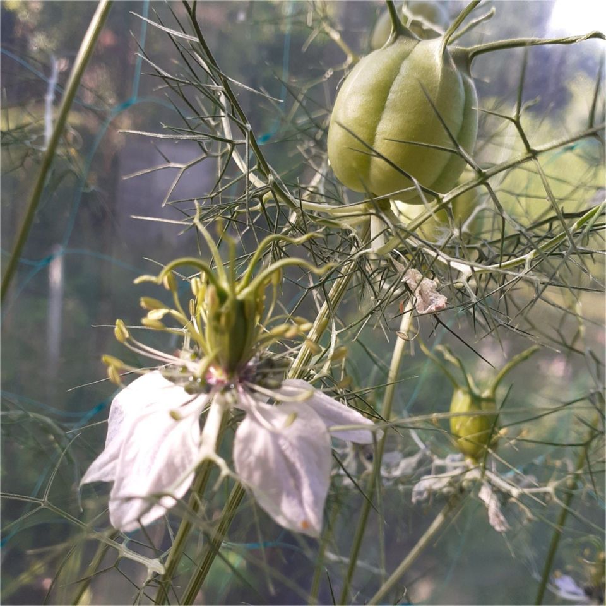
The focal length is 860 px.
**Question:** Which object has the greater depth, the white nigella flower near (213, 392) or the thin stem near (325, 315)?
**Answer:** thin stem

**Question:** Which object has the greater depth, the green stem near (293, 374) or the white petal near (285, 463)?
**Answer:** green stem

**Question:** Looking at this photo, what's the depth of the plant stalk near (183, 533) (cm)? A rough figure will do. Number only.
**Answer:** 12

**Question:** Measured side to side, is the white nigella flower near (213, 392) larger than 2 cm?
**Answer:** Yes

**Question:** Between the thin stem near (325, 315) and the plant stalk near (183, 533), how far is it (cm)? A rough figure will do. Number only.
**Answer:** 4

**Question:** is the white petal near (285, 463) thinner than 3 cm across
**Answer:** Yes

